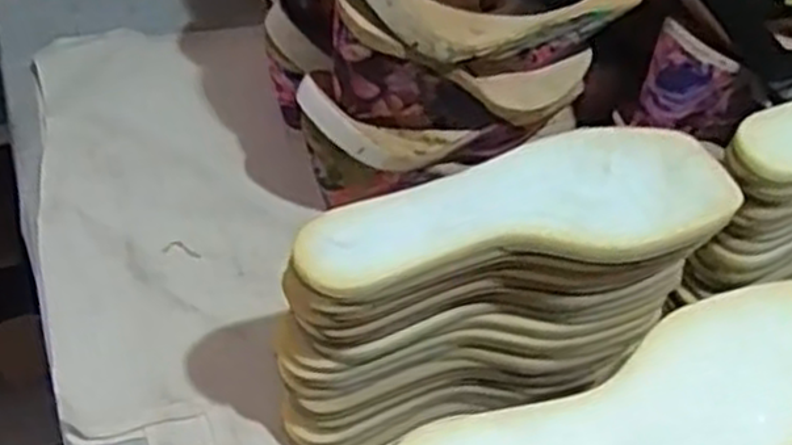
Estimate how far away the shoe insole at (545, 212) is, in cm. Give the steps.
Opposite edges: (291, 252), (737, 184)
Actual size ≈ 24.2 cm
Apparent size = √((737 − 291)² + (252 − 184)²) = 451 px
Focal length ≈ 950 px
Depth = focal length × actual size / apparent size = 950 × 24.2 / 451 = 51.0 cm
